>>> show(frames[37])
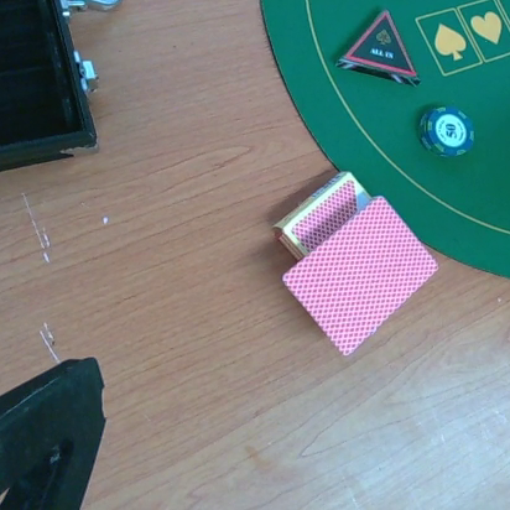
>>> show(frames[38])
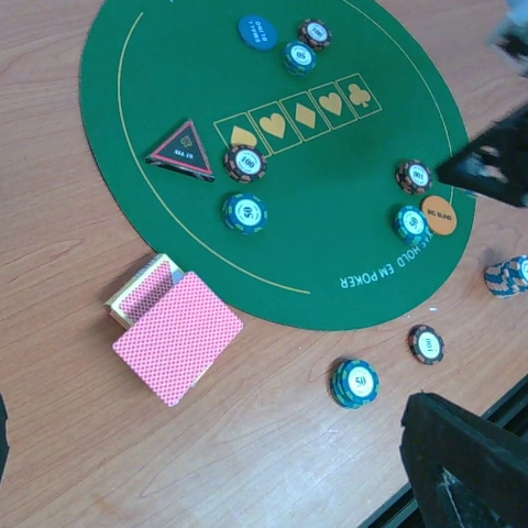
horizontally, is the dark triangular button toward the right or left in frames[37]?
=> right
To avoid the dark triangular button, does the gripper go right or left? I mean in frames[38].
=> right
